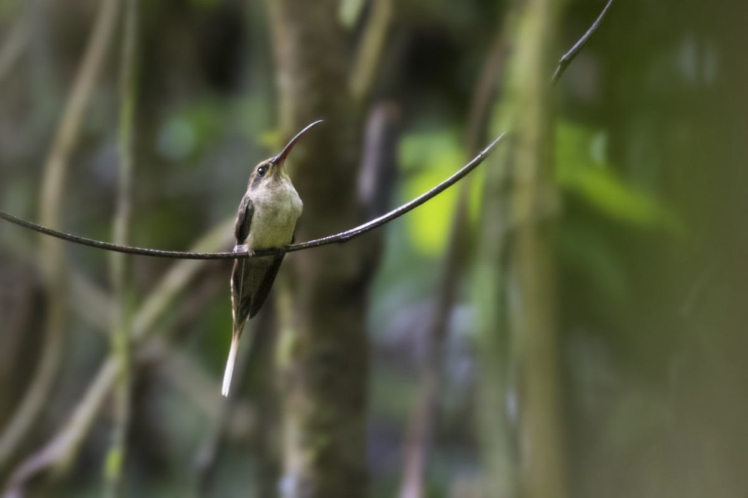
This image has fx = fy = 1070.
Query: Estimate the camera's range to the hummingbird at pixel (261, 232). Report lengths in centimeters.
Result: Depth: 55.8 cm.
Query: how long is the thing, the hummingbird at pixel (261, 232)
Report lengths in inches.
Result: Maybe 5.9 in.
